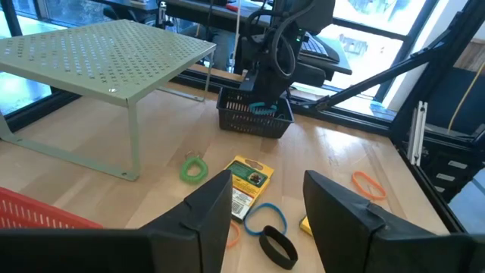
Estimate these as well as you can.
The dark basket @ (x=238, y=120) sits 378 mm from the gripper's fingertips.
